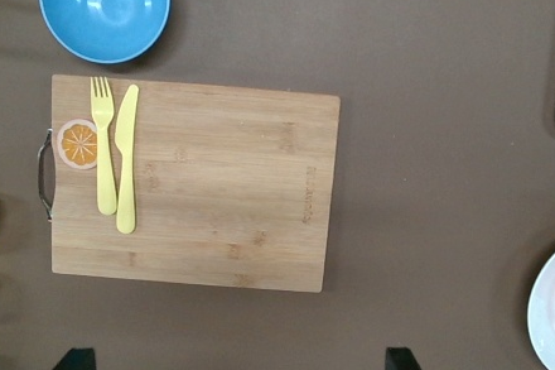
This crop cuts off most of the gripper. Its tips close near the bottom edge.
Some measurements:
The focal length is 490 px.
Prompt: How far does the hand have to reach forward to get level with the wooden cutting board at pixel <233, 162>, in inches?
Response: 16.1 inches

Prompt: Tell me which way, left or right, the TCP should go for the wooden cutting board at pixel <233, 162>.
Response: left

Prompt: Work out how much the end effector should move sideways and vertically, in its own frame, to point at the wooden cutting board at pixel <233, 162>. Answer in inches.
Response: 1.4 inches left, 1.5 inches up

